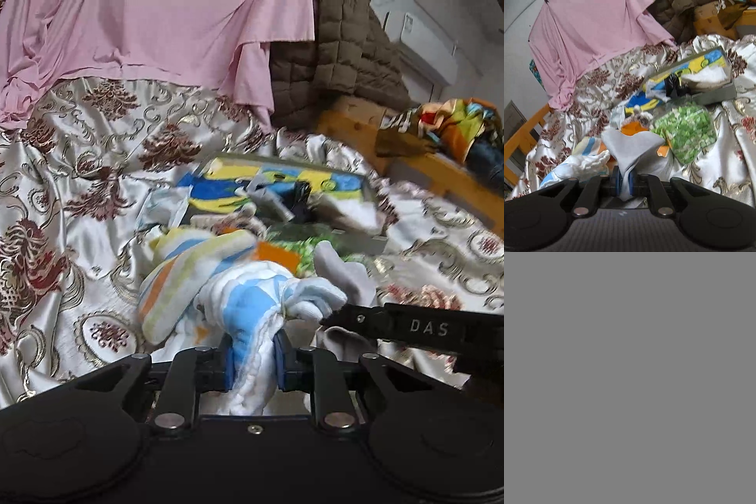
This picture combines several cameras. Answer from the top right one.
1. How far is the point at column 613, row 185 away from the point at column 557, row 93 in centimetres? Roughly is fine. Spell it out.
One hundred twenty-seven centimetres
2. How far from the camera would you say the point at column 533, row 83 is in centimetres? Roughly is fine. Spell it out.
One hundred twenty-three centimetres
3. Which is closer: the grey cloth at column 631, row 149, the point at column 593, row 112?
The grey cloth at column 631, row 149
4. distance from camera to the point at column 523, row 58 in centimetres? Roughly is fine. Spell it out.
One hundred eight centimetres
5. For this image, determine the depth of the point at column 506, row 188. Measure in centimetres. Roughly is fine. Spell it out.
One hundred twenty-one centimetres
6. How do the point at column 557, row 93 and the point at column 745, row 106 compare, which is closer to the camera?
The point at column 745, row 106
7. Camera distance of the point at column 613, row 185 in centimetres? Roughly is fine. Spell it out.
Nine centimetres
